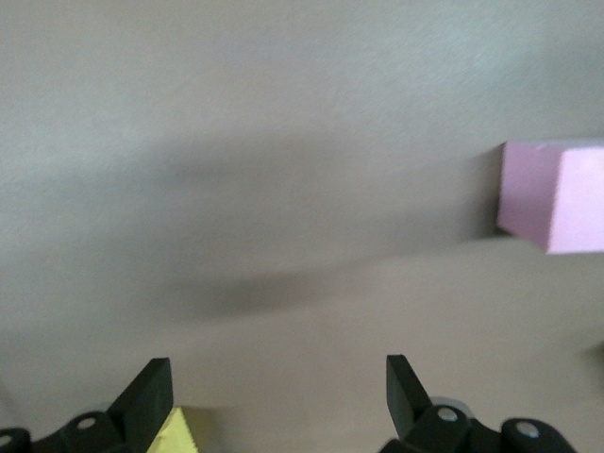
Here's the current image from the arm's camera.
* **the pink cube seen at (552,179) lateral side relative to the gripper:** Right
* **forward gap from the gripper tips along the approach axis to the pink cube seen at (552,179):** 4.9 centimeters
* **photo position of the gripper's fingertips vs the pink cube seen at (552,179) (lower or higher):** Lower
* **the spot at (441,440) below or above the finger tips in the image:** Below
